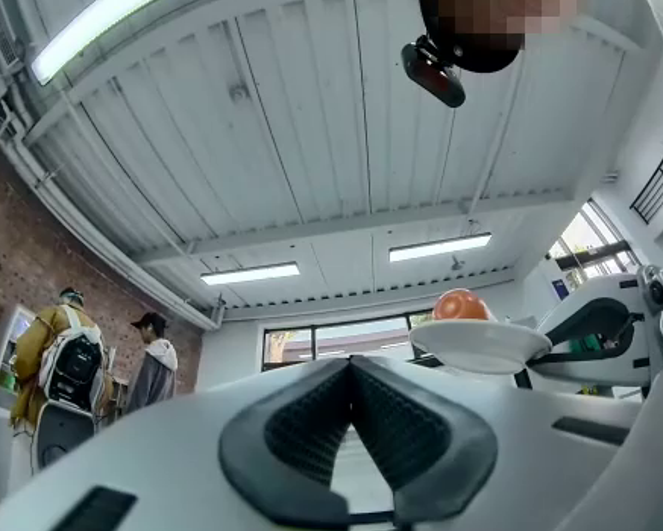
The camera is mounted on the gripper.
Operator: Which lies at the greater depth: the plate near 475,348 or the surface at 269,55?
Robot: The surface at 269,55 is further.
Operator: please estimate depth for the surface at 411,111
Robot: It's 4.6 feet away.
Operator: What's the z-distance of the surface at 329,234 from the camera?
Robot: 7.2 feet or so.
